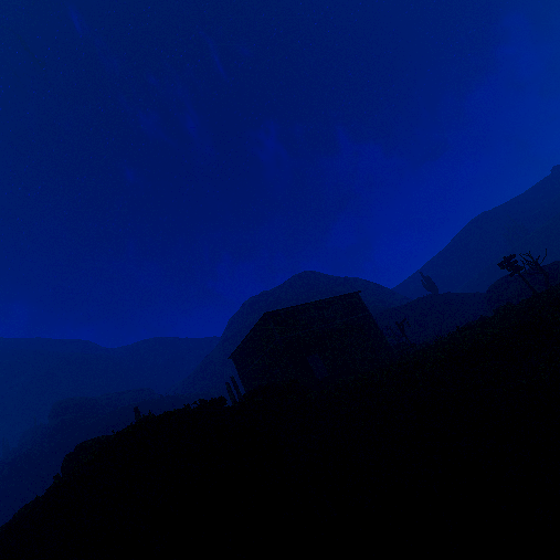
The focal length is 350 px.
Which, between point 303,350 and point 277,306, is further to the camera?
point 277,306

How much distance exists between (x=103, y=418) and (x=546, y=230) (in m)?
81.0

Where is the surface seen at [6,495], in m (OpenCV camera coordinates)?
(-32.71, 25.70, 41.50)

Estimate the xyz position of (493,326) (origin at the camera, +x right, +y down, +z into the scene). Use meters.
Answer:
(10.87, 2.38, 18.62)

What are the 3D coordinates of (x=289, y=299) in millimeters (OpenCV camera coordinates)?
(1851, 4022, 71076)

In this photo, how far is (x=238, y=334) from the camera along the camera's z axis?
72454 mm

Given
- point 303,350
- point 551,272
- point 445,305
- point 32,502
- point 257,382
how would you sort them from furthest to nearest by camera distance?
point 445,305 > point 551,272 > point 257,382 > point 303,350 > point 32,502

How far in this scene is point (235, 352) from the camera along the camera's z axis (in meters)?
31.2

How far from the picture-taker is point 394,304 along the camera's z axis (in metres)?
63.1

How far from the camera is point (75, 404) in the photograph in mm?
55003

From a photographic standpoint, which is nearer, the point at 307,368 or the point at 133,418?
the point at 307,368

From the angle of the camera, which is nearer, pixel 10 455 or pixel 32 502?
pixel 32 502

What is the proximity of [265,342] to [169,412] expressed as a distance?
14662 millimetres

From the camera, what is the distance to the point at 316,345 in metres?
26.9

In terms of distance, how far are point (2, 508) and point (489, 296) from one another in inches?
2393

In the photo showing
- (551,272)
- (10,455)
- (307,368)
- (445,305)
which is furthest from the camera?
(10,455)

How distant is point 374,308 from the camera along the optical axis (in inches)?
2298

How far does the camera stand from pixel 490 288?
42.3m

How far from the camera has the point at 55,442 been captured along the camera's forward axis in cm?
4651

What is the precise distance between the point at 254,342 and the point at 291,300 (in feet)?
138

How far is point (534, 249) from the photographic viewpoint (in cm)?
6742

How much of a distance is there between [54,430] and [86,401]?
6.45 m

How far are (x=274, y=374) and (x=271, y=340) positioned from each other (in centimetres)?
261
